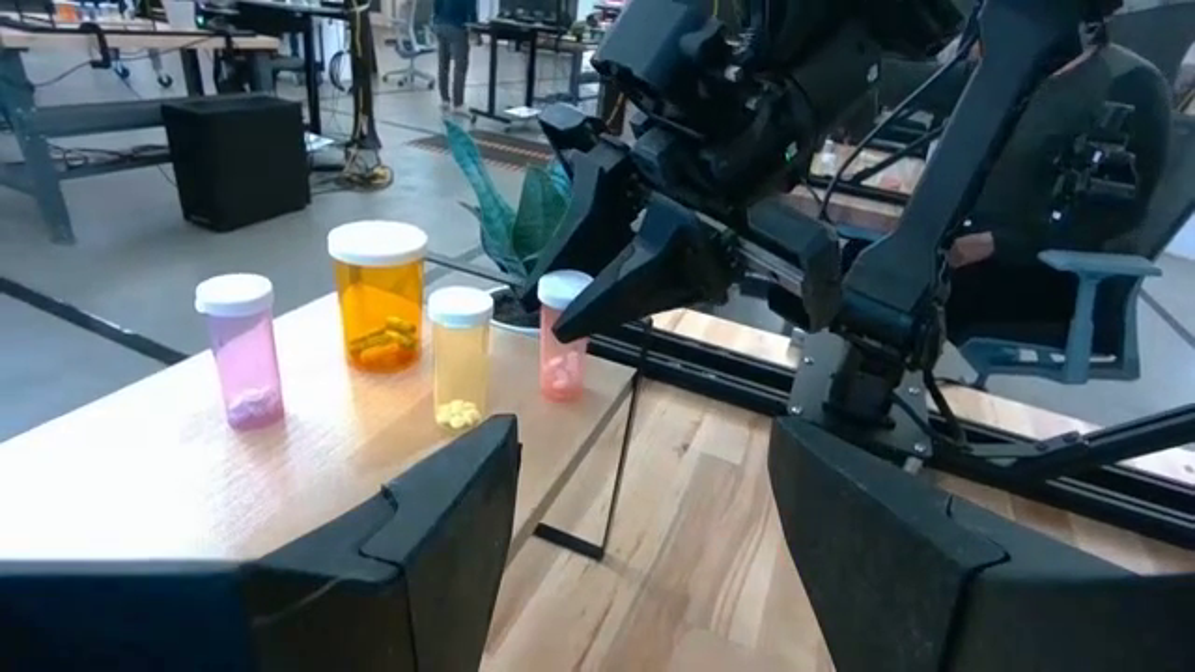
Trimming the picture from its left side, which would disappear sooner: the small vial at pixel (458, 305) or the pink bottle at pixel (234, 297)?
the pink bottle

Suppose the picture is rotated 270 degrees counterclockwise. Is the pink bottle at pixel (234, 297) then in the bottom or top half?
top

